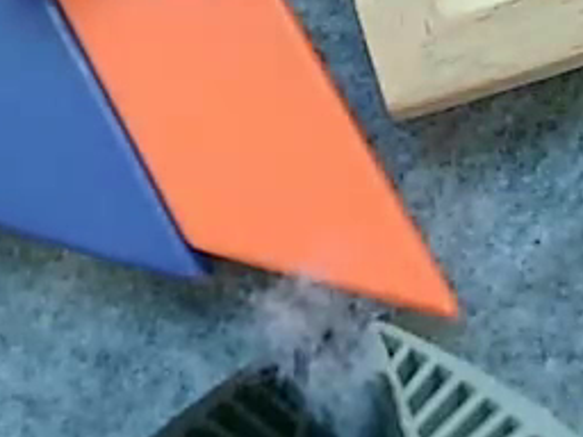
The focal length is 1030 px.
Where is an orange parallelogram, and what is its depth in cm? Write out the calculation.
Pixel: (226, 99)
Edges: (155, 181), (331, 81)
Apparent span = √((331 - 155)² + (181 - 81)²) = 202 px
Physical span ≈ 2.5 cm
Distance from the camera = focal length × physical span / apparent span = 1030 × 2.5 / 202 = 12.7 cm
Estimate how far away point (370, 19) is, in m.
0.13
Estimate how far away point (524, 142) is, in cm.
13.3
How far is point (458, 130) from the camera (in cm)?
13.4
